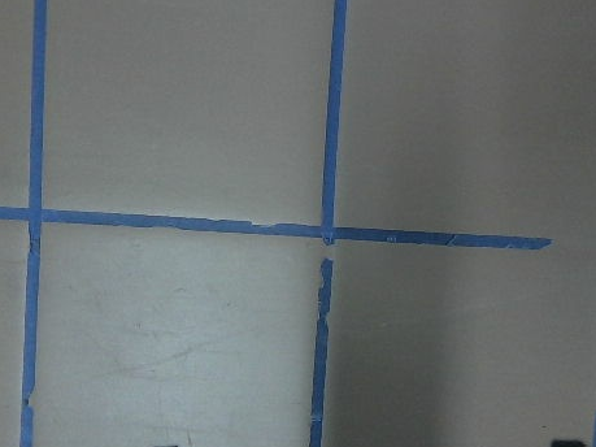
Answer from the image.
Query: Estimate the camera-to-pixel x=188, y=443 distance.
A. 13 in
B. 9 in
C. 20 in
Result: C
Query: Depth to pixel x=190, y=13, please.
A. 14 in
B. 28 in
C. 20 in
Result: C
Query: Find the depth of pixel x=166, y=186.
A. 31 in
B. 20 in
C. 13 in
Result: B
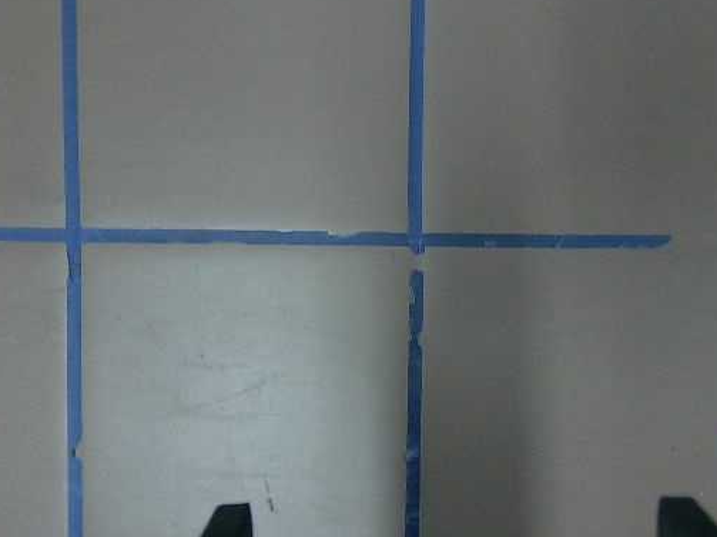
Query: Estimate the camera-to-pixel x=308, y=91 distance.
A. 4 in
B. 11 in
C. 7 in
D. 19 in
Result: D
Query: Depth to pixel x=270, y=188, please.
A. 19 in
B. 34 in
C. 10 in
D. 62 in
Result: A
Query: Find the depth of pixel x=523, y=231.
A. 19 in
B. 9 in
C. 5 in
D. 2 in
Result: A
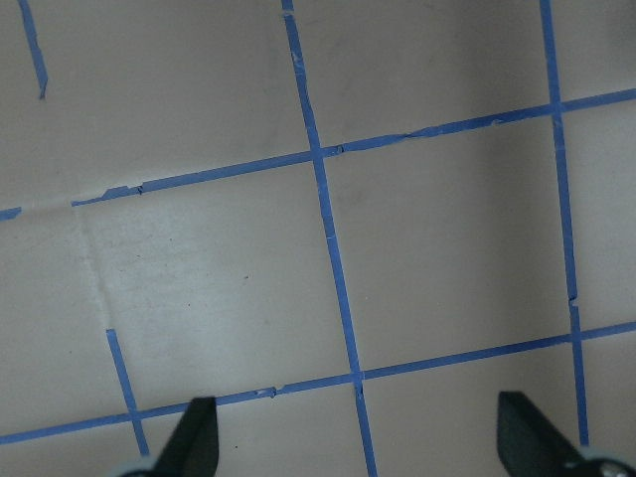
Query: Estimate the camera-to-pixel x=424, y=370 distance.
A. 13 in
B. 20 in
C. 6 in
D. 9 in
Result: B
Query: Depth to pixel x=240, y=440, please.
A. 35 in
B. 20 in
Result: B
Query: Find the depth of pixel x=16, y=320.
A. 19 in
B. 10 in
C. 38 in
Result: A
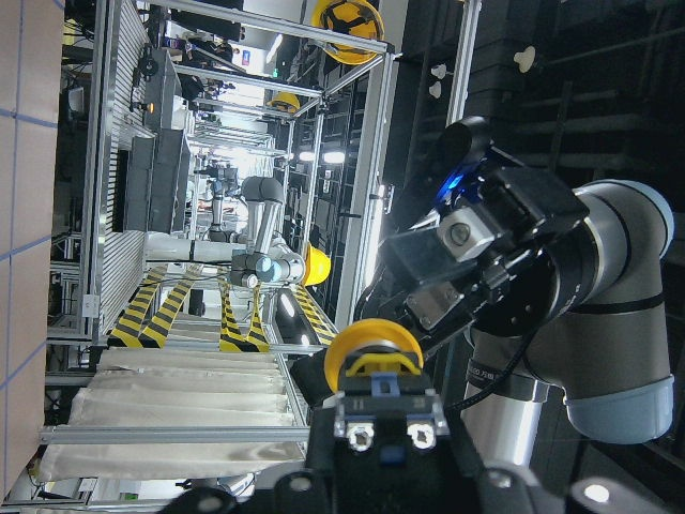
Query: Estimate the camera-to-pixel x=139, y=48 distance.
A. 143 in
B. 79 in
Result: B
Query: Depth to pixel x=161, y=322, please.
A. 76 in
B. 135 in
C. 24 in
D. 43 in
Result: A
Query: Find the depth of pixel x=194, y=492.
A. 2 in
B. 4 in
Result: B
